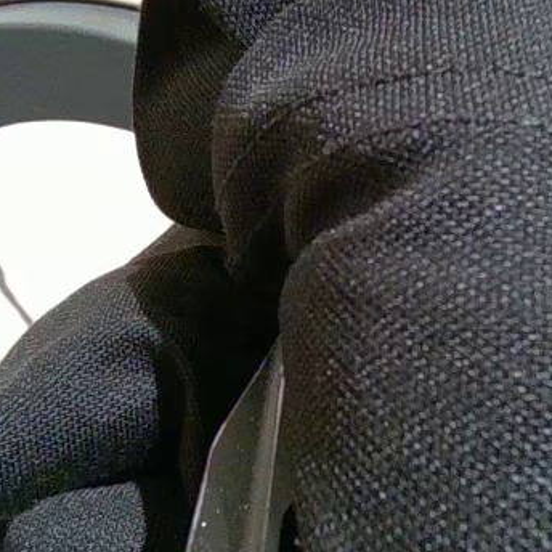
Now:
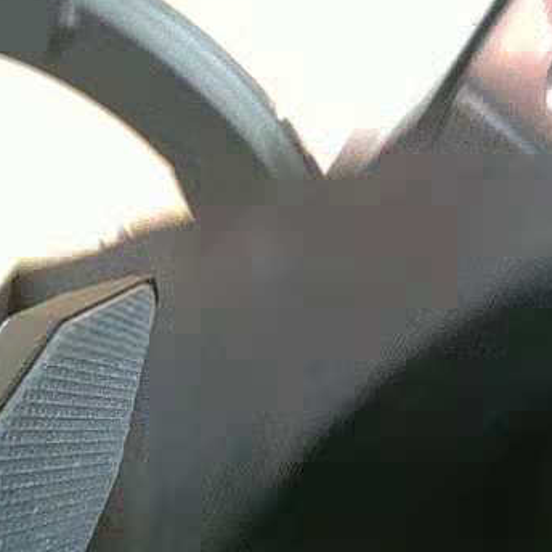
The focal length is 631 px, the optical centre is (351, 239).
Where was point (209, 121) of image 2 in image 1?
hidden
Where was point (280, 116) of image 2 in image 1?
hidden
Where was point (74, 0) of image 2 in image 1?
hidden
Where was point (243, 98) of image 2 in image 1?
hidden
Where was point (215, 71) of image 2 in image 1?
hidden
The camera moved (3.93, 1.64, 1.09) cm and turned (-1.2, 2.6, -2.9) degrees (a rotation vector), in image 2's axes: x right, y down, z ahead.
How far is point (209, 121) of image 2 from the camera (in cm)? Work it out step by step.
Same point in image 1: hidden, so can't triangulate
Depth ≈ 30.0 cm
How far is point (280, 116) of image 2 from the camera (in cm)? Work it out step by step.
Same point in image 1: hidden, so can't triangulate
Depth ≈ 32.1 cm
